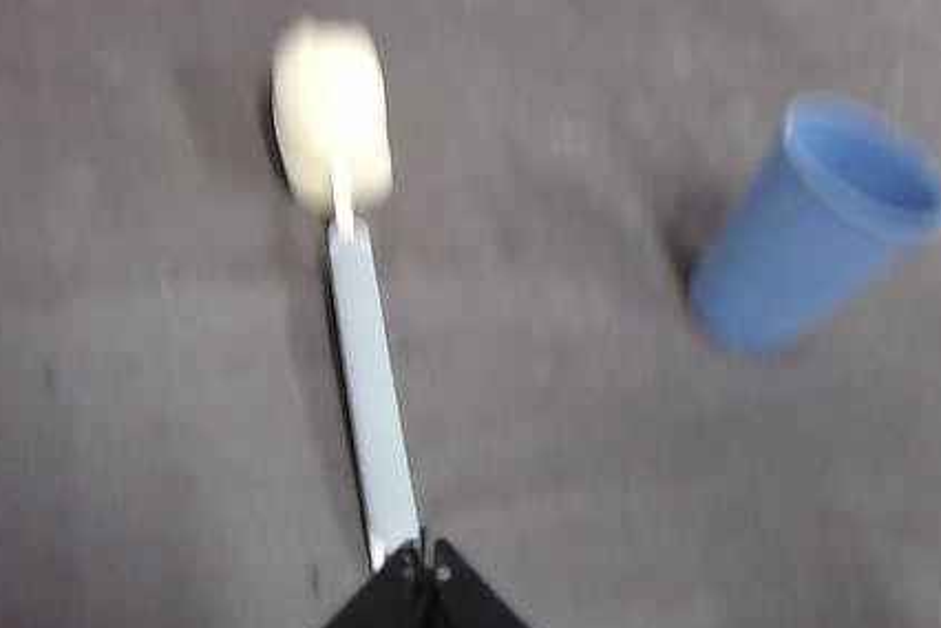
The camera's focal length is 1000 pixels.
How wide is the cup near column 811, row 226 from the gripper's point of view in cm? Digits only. 6.9
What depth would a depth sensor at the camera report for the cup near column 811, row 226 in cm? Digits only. 44.4
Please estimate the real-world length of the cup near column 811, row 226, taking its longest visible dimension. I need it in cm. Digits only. 12.2
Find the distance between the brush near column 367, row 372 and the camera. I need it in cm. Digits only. 39.5
